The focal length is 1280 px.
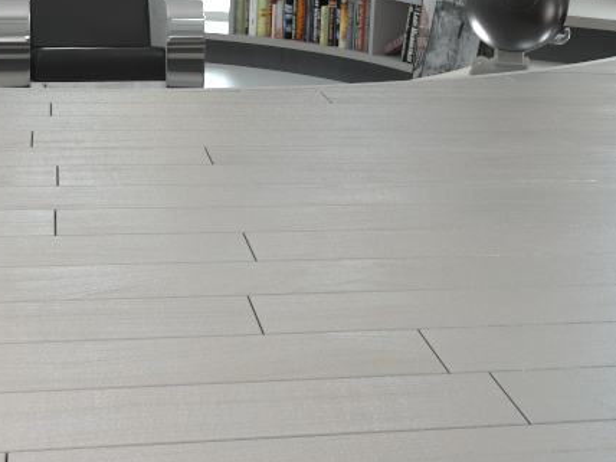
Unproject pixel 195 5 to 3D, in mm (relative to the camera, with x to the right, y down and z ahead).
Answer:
(-443, -882, 4933)

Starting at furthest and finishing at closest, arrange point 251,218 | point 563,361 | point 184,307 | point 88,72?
point 88,72 > point 251,218 > point 184,307 > point 563,361

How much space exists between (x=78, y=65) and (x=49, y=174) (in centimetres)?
275

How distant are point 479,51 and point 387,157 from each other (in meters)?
3.26

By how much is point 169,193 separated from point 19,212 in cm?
25

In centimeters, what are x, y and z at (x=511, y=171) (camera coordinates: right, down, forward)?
(37, -11, 233)

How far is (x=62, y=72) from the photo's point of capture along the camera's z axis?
4831 millimetres

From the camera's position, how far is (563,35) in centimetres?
407

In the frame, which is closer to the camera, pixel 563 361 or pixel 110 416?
pixel 110 416

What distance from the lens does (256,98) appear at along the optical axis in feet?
9.36

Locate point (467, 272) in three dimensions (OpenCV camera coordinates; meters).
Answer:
(0.22, 0.06, 1.79)

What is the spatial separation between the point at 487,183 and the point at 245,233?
0.53 meters

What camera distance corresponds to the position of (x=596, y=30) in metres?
4.46

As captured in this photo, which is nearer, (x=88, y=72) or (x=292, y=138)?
(x=292, y=138)

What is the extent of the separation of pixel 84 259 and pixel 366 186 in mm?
597

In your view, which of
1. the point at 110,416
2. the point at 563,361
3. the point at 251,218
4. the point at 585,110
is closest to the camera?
the point at 110,416

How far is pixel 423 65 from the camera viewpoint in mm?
5976

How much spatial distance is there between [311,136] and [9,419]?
1.31 m

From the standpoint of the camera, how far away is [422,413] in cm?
136

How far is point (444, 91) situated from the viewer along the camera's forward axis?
119 inches

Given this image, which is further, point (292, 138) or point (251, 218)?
point (292, 138)

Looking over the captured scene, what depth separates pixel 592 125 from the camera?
2735 millimetres

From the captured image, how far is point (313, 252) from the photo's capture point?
1842 mm
